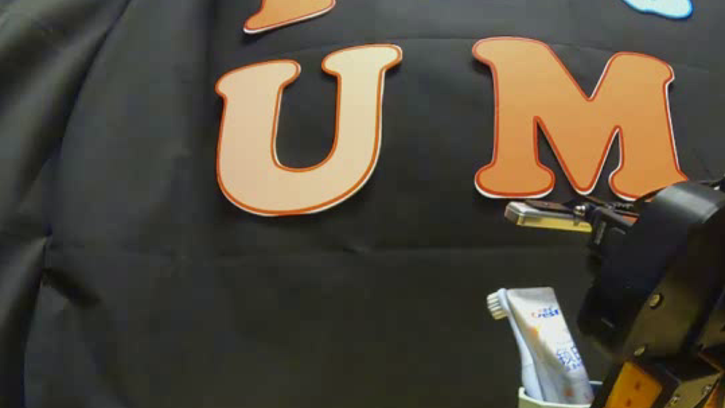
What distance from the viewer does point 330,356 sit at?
2.065ft

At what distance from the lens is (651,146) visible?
0.618 meters

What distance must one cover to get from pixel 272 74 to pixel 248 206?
27.1cm

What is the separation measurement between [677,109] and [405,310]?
2.117 ft

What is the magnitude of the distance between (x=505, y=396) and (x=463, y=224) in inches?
12.63

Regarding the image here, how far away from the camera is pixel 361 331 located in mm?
629

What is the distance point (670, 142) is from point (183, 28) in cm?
100.3

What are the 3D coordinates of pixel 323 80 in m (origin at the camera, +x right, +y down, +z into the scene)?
(-0.076, -0.245, 0.724)

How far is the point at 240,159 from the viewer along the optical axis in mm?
716

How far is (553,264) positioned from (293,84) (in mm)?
558

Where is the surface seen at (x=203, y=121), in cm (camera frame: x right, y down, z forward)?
(-29.9, -18.1, 75.6)

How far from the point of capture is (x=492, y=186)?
64.0 cm

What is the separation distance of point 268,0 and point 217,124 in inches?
13.13

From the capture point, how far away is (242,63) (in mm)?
773

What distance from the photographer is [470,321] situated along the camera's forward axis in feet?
2.011

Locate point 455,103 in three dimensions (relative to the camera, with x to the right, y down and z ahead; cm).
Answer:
(14.1, -19.0, 67.6)

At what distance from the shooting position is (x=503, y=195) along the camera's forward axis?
63.5 centimetres

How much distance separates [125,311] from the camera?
0.659 meters
